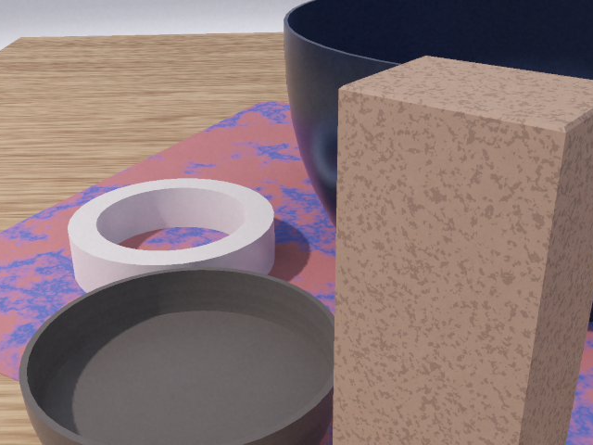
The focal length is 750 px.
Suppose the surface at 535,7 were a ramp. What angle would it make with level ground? Approx. 88 deg.
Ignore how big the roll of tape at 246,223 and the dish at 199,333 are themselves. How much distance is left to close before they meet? Approx. 6 mm.
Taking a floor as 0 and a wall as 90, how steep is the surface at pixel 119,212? Approx. 90 deg.
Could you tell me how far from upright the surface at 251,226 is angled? Approx. 90 deg.
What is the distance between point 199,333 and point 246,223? Approx. 73 mm.
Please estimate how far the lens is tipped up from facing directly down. Approx. 65 deg.
